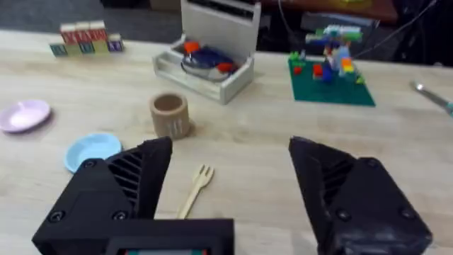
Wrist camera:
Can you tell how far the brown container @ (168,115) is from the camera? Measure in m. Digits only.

0.393

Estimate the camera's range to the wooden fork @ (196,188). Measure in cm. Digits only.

36.3

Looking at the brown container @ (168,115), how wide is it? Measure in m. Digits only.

0.057

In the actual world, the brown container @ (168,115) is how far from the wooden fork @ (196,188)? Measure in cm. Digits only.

11.6

